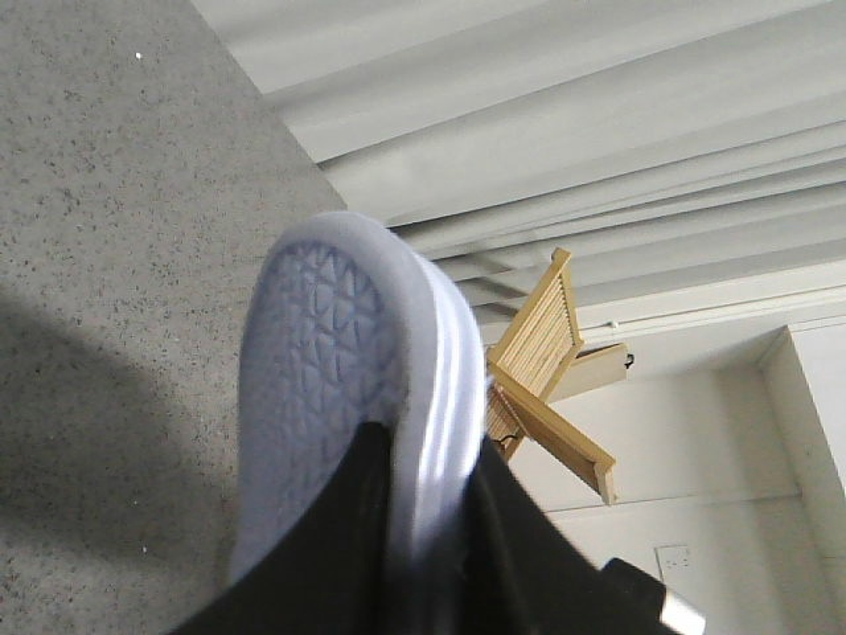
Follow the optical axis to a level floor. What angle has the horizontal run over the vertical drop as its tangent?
78 deg
